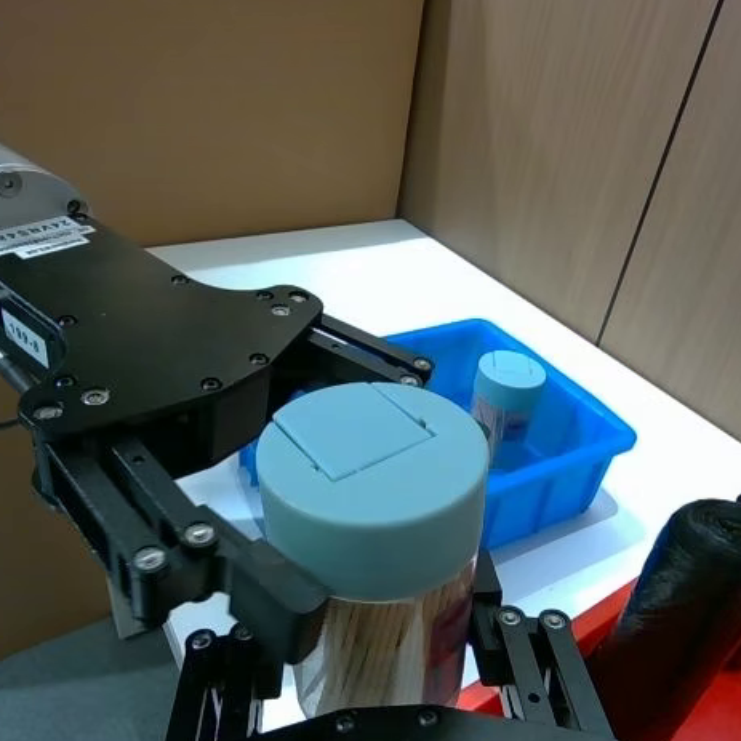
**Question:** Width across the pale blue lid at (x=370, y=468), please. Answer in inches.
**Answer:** Around 1.6 inches, I'd say.

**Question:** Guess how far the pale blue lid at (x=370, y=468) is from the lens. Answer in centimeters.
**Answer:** Somewhere near 12.0 centimeters.

